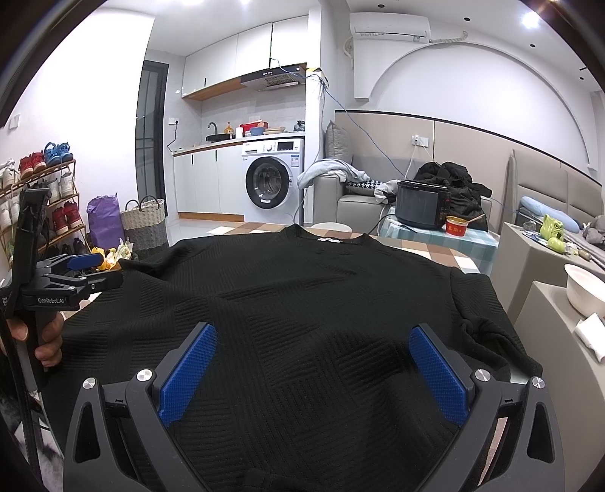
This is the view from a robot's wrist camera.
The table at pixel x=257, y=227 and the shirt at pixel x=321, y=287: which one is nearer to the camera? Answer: shirt
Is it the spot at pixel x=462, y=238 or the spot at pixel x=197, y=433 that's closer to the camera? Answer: spot at pixel x=197, y=433
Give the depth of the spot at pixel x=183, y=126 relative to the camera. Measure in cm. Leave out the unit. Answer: 230.3
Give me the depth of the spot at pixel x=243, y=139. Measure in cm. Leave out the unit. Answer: 195.3
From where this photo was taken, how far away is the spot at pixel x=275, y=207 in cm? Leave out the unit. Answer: 206.1
